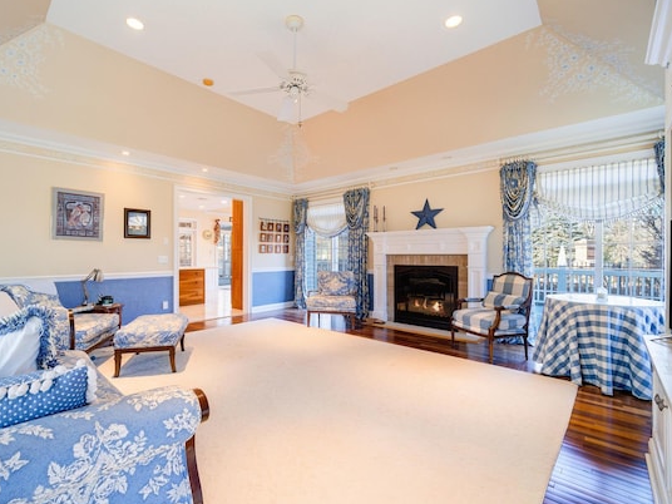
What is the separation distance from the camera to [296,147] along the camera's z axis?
6314 millimetres

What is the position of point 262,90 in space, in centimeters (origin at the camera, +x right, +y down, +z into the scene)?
(-73, -158, 325)

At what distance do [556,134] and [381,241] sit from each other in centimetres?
285

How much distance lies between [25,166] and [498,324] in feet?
20.6

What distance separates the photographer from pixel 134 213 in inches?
207

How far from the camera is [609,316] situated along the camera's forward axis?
3.11 m

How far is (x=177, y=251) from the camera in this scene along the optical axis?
5823 millimetres

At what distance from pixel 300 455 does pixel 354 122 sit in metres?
4.54

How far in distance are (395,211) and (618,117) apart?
3.12 metres

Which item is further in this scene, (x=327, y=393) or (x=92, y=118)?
(x=92, y=118)

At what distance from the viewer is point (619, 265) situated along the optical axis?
4.16 metres

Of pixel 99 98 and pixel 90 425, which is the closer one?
pixel 90 425

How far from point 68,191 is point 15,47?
6.13ft

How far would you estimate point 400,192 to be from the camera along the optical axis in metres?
6.04

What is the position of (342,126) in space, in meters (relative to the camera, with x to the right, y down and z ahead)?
(0.09, -2.00, 5.36)

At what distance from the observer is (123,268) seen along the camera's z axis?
515 cm

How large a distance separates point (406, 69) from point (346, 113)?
4.24ft

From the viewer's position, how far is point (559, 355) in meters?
3.45

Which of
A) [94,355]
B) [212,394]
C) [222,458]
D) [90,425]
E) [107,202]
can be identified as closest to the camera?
[90,425]

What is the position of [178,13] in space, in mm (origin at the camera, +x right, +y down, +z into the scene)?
(-1461, -2207, 3028)

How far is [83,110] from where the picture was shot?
401 centimetres

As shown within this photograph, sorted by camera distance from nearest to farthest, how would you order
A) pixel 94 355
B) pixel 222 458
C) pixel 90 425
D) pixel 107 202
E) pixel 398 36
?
1. pixel 90 425
2. pixel 222 458
3. pixel 398 36
4. pixel 94 355
5. pixel 107 202
